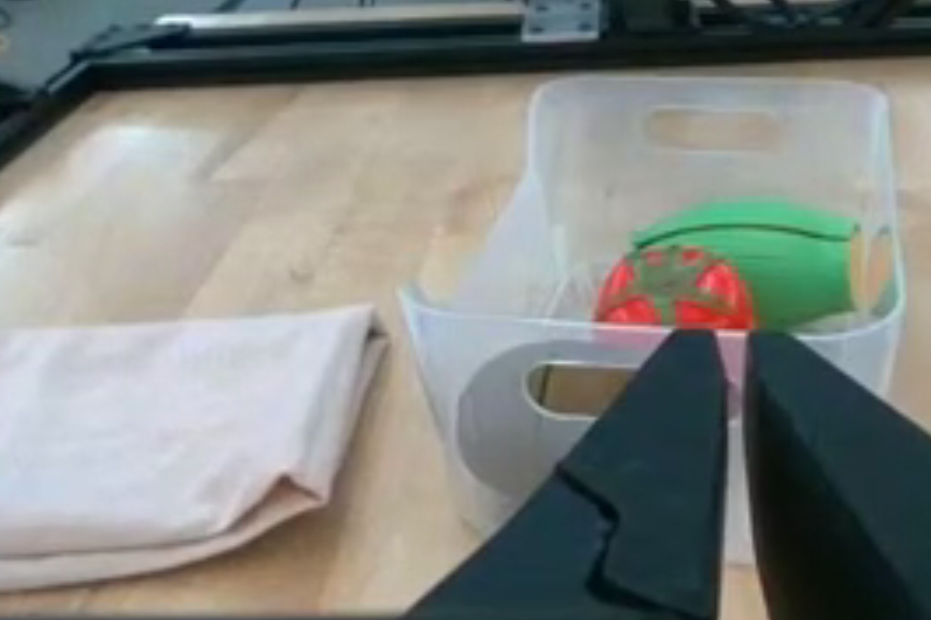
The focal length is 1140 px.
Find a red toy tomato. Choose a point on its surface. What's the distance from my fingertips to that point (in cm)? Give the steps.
Where the fingertips would meet: at (740, 391), depth ≈ 11.0 cm
Red toy tomato: at (670, 285), depth ≈ 37.3 cm
Forward = object depth − fingertip depth = 37.3 − 11.0 = 26.3 cm
Right of the fingertips ≈ 0.1 cm
Down from the fingertips ≈ 1.1 cm
Total distance = √(forward² + right² + down²) = √(26.3² + 0.1² + 1.1²) = 26.3 cm
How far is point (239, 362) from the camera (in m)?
0.392
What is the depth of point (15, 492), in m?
0.337
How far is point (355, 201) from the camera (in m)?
0.559
